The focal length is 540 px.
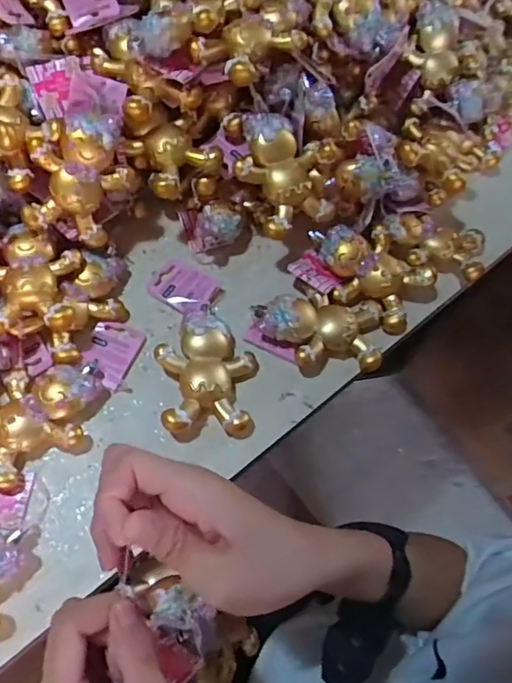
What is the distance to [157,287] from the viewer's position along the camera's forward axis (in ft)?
1.699

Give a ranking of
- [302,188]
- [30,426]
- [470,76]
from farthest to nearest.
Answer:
[470,76] > [302,188] > [30,426]

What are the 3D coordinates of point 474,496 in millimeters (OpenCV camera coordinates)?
(470, 333, 1157)

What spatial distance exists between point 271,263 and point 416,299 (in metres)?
0.147

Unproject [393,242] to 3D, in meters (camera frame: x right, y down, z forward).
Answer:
(0.137, -0.098, 0.536)

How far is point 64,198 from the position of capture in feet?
1.512

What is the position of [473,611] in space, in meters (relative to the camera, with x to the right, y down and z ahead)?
(0.151, 0.188, 0.374)

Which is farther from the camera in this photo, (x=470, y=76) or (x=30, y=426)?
(x=470, y=76)

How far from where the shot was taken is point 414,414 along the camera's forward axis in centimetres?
118.3

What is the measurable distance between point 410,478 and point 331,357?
0.794 metres

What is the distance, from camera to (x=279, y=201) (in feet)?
1.597

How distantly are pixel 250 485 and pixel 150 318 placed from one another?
0.772 m

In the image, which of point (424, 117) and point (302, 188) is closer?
point (302, 188)

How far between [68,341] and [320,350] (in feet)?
0.731

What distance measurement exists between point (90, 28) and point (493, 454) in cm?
93.3

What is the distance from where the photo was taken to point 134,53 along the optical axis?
451 mm

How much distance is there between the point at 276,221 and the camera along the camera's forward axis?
48.9cm

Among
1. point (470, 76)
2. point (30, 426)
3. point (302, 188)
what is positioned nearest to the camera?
point (30, 426)

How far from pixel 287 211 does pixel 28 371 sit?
27.3cm

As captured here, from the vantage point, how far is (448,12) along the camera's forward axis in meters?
0.569

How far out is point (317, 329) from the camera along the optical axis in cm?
48.5

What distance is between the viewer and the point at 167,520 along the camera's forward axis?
265mm

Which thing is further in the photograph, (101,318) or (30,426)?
(101,318)
